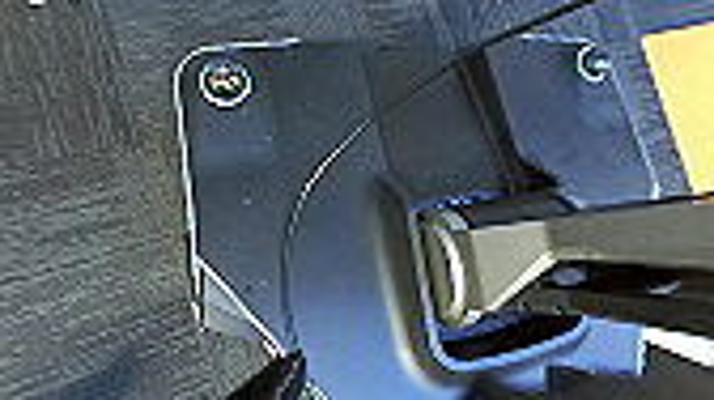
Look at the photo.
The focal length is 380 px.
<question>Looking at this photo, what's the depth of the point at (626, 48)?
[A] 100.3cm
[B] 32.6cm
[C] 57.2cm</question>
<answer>A</answer>
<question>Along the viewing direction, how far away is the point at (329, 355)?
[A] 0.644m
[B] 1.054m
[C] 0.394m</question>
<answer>C</answer>
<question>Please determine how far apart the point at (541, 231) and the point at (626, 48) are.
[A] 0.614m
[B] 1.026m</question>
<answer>B</answer>
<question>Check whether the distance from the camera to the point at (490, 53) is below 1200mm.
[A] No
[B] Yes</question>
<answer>B</answer>
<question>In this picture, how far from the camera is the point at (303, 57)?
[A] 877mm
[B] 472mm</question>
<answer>B</answer>
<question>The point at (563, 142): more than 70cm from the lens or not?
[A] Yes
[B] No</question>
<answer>B</answer>
